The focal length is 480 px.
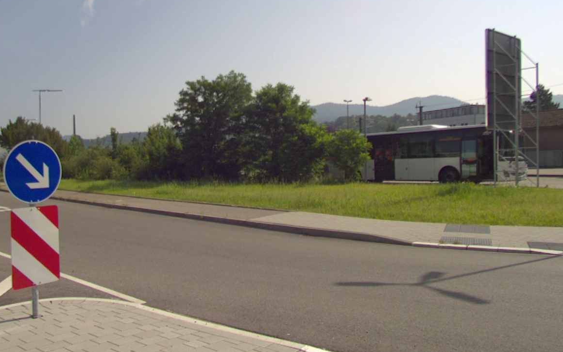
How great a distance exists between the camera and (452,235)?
10.5m

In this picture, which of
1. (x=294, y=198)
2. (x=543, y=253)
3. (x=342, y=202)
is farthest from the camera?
(x=294, y=198)

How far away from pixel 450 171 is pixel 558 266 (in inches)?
750

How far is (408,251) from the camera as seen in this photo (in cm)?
901

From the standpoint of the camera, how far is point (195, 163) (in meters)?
30.5

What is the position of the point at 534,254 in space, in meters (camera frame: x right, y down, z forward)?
(4.19, 1.27, 8.94)

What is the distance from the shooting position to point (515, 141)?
20.6 m

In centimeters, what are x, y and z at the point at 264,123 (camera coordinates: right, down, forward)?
(-102, -289, 2760)

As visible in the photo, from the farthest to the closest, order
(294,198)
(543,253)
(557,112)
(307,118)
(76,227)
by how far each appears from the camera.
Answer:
(557,112), (307,118), (294,198), (76,227), (543,253)

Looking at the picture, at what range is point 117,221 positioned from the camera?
13974 millimetres

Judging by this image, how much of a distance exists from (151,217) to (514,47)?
1560cm

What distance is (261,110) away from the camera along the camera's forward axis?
28126 millimetres

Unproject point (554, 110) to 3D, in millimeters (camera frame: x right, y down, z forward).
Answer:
(25070, -6003, 49702)

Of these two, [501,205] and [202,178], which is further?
[202,178]

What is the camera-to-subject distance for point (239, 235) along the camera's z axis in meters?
11.4

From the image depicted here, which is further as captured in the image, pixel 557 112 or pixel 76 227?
pixel 557 112

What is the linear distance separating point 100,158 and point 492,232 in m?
31.1

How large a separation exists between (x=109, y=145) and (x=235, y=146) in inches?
674

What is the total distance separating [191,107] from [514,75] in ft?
64.2

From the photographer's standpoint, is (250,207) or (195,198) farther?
(195,198)

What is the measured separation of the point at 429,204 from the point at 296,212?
375 centimetres

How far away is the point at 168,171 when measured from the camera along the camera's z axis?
1309 inches

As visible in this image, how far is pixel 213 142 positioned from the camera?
1174 inches
